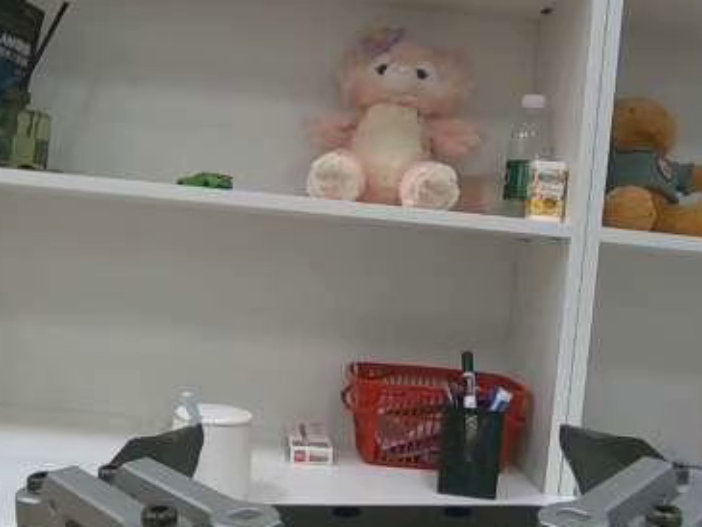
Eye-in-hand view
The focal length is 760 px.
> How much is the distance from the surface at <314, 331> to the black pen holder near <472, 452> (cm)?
34.8 cm
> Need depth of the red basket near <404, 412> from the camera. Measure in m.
0.995 m
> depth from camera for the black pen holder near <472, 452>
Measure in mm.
911 mm
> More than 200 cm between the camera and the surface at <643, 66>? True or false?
false
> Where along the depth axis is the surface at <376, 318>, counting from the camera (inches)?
46.1 in
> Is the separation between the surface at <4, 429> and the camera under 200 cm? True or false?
true
